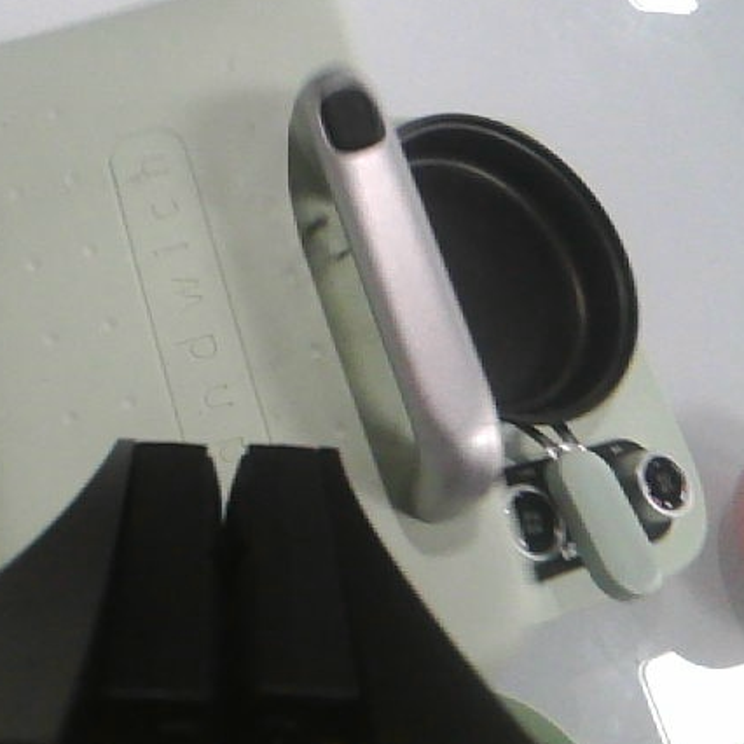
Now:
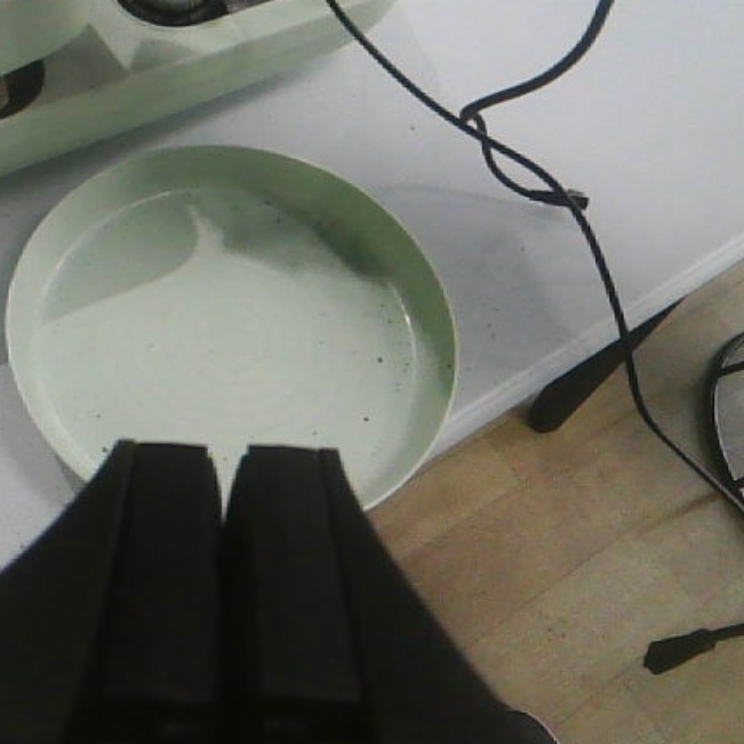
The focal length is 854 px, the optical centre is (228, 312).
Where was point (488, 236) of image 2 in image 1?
out of view
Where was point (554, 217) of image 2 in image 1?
out of view
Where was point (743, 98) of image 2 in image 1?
out of view
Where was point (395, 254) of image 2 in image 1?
out of view
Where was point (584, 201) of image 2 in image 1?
out of view
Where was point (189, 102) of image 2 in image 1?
hidden
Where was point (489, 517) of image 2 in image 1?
hidden
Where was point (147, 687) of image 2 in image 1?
on the gripper
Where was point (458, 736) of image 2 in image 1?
on the gripper
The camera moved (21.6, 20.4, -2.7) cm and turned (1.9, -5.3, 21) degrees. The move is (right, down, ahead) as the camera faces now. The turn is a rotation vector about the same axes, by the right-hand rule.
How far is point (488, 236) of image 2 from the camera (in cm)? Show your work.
Match in image 1: out of view, so can't triangulate
Estimated depth ≈ 41.9 cm
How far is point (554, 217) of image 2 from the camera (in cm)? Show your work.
Match in image 1: out of view, so can't triangulate
Estimated depth ≈ 43.1 cm
